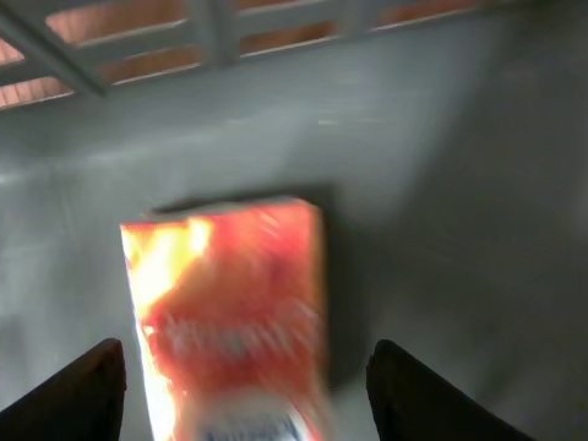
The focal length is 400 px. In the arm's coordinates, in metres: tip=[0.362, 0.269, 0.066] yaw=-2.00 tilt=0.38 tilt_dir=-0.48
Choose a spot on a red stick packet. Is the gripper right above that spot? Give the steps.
Red stick packet: at (224, 267)
Going straight down, the gripper lands at: (238, 346)
Offset right in the picture: about -0.004 m
Offset up in the picture: about 0.020 m
Picture right, in the arm's axes = (cos(yaw), sin(yaw)) = (cos(-2.00), sin(-2.00)) = (-0.416, -0.909)
Picture up, in the arm's axes = (-sin(yaw), cos(yaw)) = (0.909, -0.416)
Move = offset right * picture right + offset up * picture up = -0.004 * (-0.416, -0.909) + 0.020 * (0.909, -0.416) = (0.020, -0.005) m
Goal = tip + move = (0.362, 0.269) + (0.020, -0.005) = (0.382, 0.264) m
Length of the move = sqrt(0.020^2 + (-0.005)^2) = 0.021 m
Lined up (within 0.02 m)? 0.021 >= 0.02, so no
